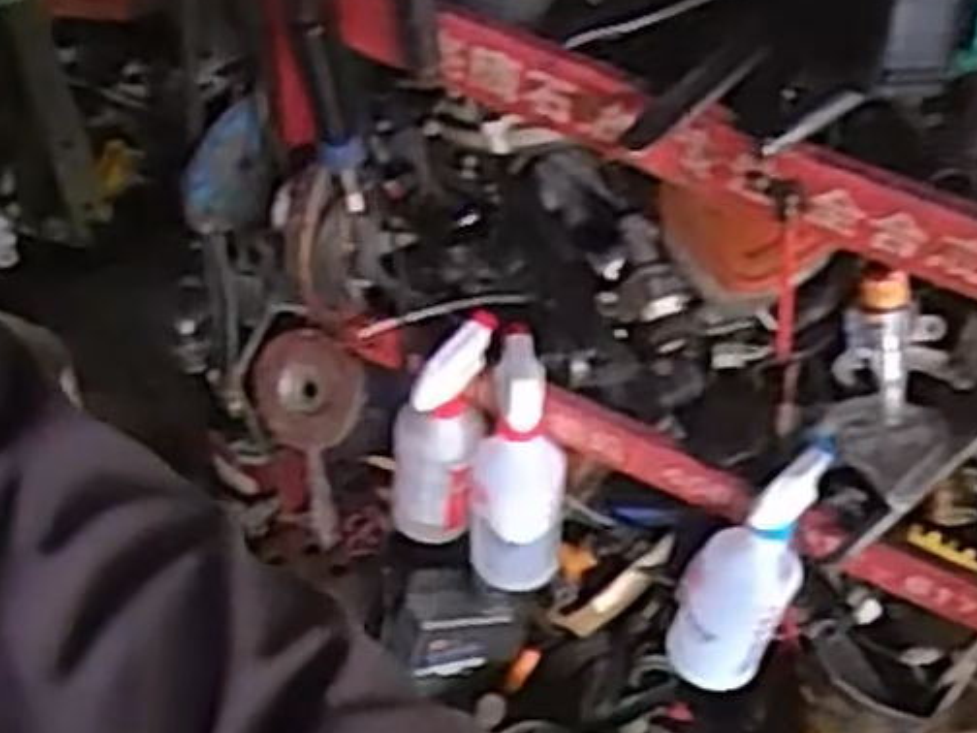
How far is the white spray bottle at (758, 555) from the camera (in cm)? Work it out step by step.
Opposite edges: (815, 445), (689, 689)
True span ~ 20.9 cm
Apparent span = sqrt((815 - 689)**2 + (689 - 445)**2) = 275 px
Focal length ~ 1430 px
Depth = focal length * true span / apparent span = 1430 * 20.9 / 275 = 108.7 cm
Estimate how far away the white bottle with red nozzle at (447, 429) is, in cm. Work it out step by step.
Opposite edges: (463, 319), (437, 546)
True span ~ 18.7 cm
Apparent span = sqrt((463 - 437)**2 + (546 - 319)**2) = 228 px
Depth = focal length * true span / apparent span = 1430 * 18.7 / 228 = 117.3 cm
